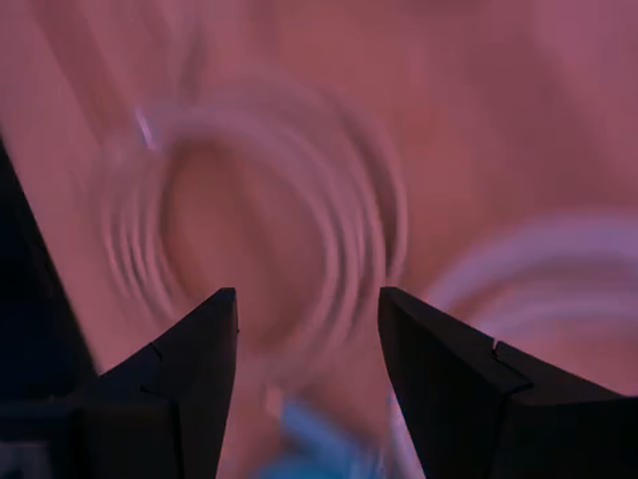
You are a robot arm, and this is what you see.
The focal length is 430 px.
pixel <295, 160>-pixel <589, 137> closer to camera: Pixel <589, 137>.
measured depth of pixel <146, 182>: 22.6 cm.
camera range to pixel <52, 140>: 24.5 cm.
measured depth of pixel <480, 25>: 17.0 cm.
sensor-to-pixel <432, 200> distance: 18.3 cm.
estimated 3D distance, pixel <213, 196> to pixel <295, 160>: 4.8 cm.
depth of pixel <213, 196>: 21.5 cm.
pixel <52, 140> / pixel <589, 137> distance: 27.0 cm.
